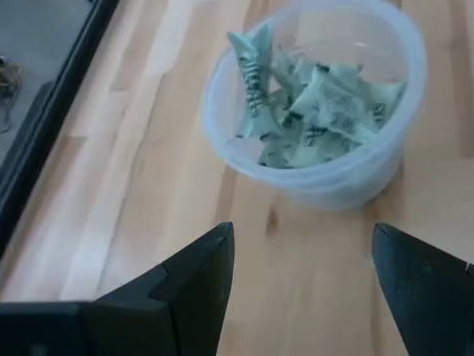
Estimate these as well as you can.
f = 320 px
From the look of it, the translucent round plastic cup at pixel (x=339, y=31) is 17 centimeters from the camera.
Centering the claw on the translucent round plastic cup at pixel (x=339, y=31) means moving it 2 centimeters to the right and 7 centimeters up.
